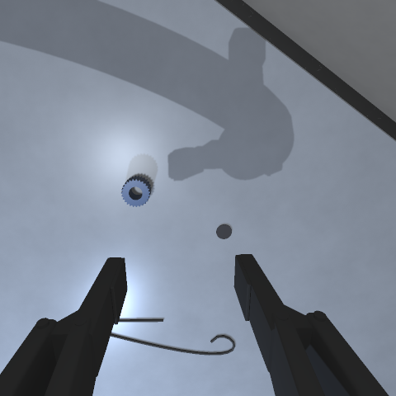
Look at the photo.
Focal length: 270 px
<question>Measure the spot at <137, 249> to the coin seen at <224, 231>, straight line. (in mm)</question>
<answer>122mm</answer>
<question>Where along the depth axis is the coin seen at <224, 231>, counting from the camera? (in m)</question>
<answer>0.375m</answer>
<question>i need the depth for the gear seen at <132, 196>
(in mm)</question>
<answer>337mm</answer>
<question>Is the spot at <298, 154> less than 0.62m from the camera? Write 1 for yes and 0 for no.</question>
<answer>1</answer>
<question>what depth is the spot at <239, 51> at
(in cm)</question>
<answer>31.5cm</answer>
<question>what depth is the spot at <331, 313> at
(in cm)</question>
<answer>43.3cm</answer>
